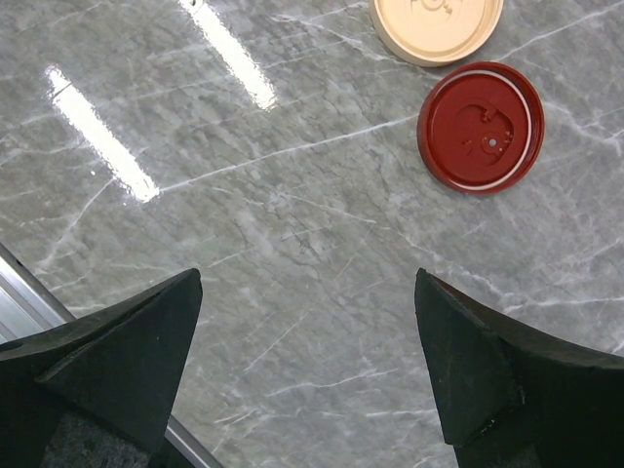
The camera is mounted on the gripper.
To get my fingers lined up with the cream disc lid at (430, 33), which way and how far do I move sideways?
Answer:
Right 102 millimeters.
Along the direction of approach, how far does the cream disc lid at (430, 33) lie ahead of the tips?
Answer:
271 millimeters.
The red lid at (482, 116) right of the gripper?
Answer:
Yes.
After a 560 millimeters push forward along its pointing axis, is the end effector still shy of the red lid at (482, 116)?
Answer:
No.
